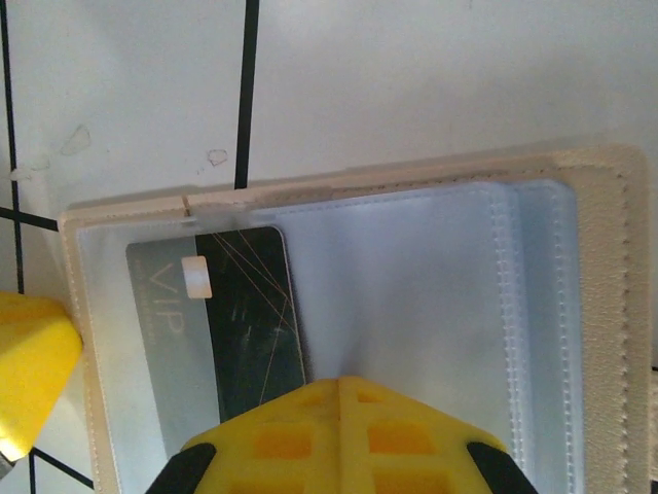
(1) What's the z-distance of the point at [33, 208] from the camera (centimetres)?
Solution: Maybe 14.4 centimetres.
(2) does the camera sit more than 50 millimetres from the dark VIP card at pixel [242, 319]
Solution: Yes
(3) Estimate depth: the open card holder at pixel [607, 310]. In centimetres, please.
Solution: Depth: 7.6 centimetres.
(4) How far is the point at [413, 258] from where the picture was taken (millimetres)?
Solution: I'd estimate 90 millimetres.
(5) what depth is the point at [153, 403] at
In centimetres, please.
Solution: 13.0 centimetres, roughly.
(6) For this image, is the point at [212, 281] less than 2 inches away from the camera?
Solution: No
